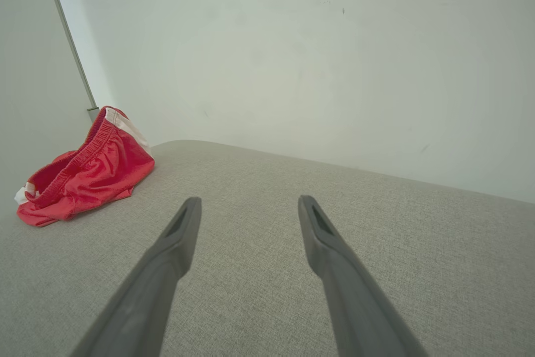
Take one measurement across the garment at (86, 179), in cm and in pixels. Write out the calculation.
Physical size ≈ 20.1 cm
Opposite edges: (39, 226), (138, 130)
Size in the image = √((138 - 39)² + (226 - 130)²) = 138 px
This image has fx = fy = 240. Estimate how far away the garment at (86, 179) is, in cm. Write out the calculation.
Depth = focal length × physical size / size in the image = 240 × 20.1 / 138 = 35.0 cm
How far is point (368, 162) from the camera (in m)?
0.543
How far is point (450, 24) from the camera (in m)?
0.374
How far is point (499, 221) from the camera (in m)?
0.260
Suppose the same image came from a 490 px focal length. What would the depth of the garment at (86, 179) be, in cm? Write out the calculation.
Depth = focal length × physical size / size in the image = 490 × 20.1 / 138 = 71.4 cm
